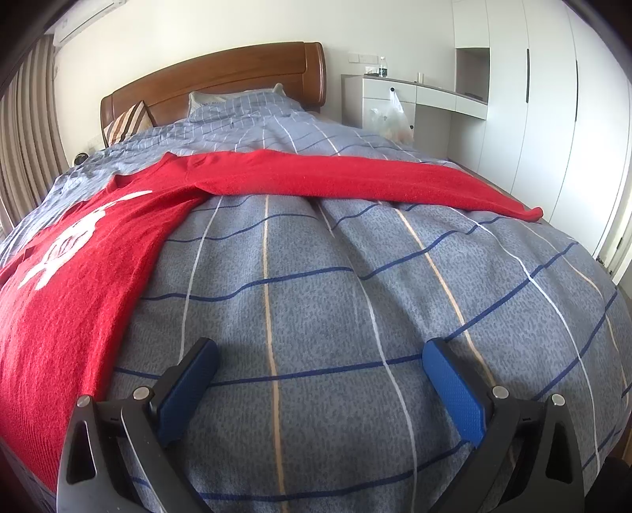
What's the camera's distance to pixel (x=346, y=384), in cm?

7.9cm

Say the depth of pixel (x=391, y=304). I need it in cm.

10.3cm

Say the depth of pixel (x=268, y=349). I need it in cm.

8.8cm

Estimate how far pixel (x=217, y=415) lies from pixel (x=433, y=426) in the physical scene. I need it in cm.

7.6cm

